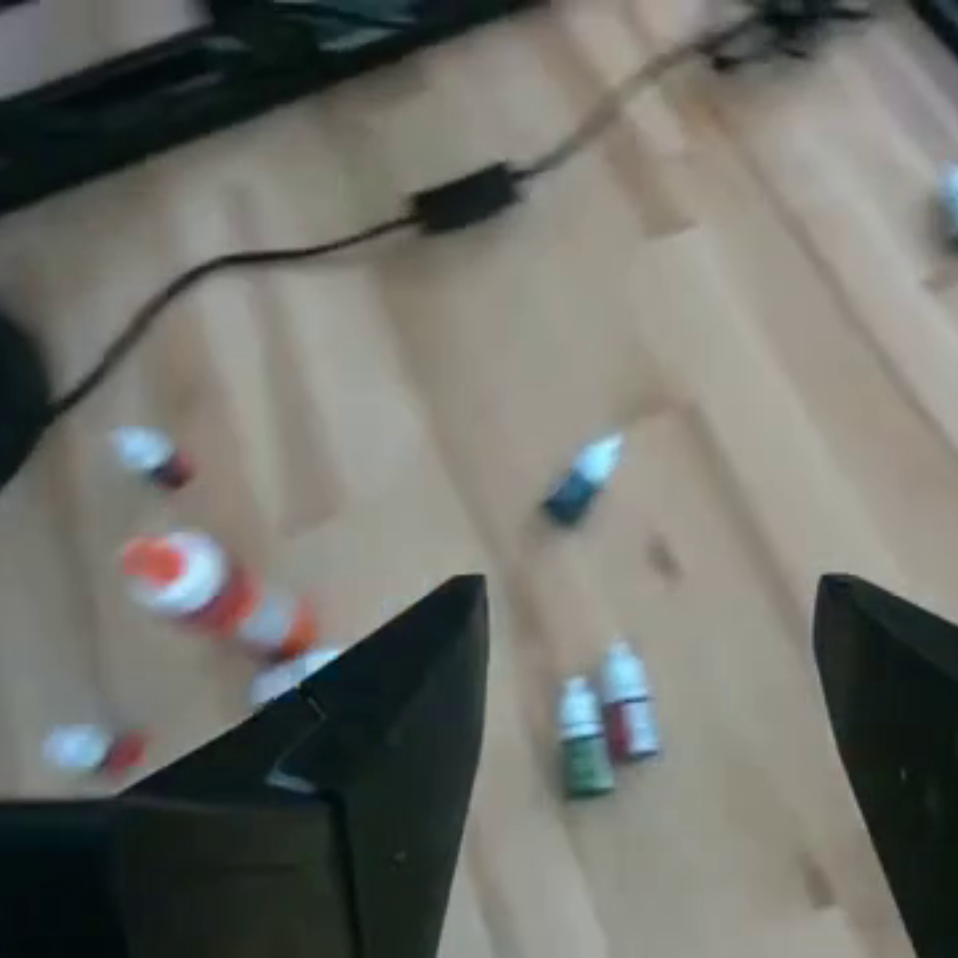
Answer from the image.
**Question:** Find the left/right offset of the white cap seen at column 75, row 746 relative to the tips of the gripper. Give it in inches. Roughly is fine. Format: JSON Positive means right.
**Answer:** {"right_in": -9}

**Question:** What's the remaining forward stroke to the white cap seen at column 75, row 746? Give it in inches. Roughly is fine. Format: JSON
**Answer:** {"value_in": 8}

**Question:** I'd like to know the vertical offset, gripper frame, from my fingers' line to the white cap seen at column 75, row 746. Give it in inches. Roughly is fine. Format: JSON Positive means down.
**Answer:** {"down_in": 7}

